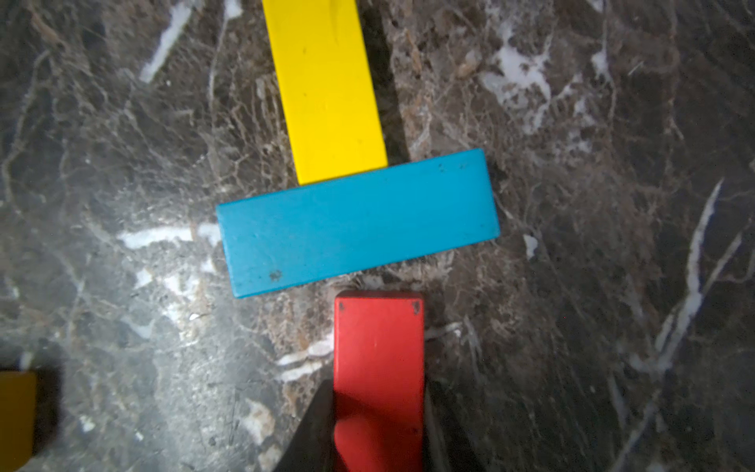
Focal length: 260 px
Looking at the wrist camera feed, what's the up/down separation between the red block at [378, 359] and the gripper's pointing line?

Up 1.9 centimeters.

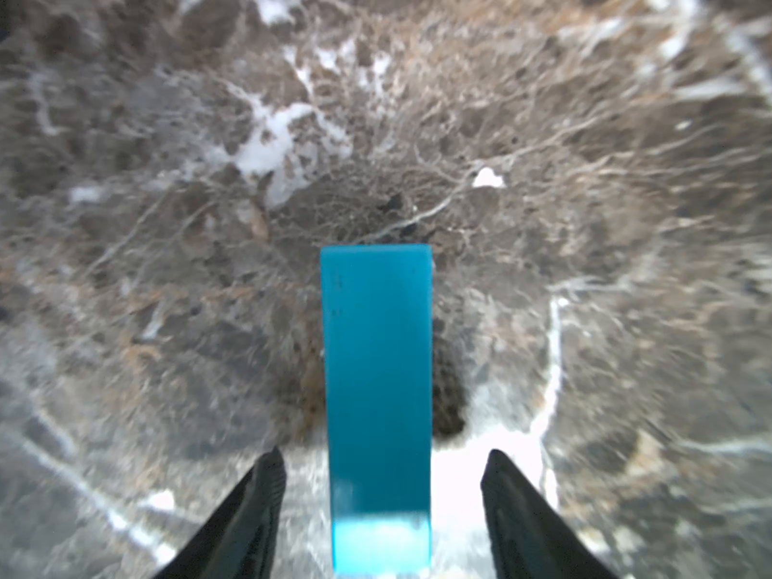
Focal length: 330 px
Looking at the wrist camera feed, what's the up/down separation between the blue block at [377, 376] and the gripper's pointing line?

Up 2.8 centimeters.

